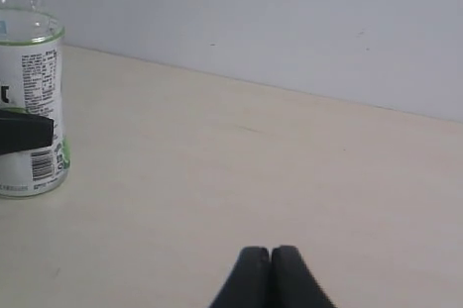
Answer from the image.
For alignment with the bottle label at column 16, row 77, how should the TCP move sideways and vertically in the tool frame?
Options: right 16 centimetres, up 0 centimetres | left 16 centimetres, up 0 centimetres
left 16 centimetres, up 0 centimetres
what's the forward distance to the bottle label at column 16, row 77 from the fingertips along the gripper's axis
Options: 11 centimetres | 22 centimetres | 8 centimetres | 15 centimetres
22 centimetres
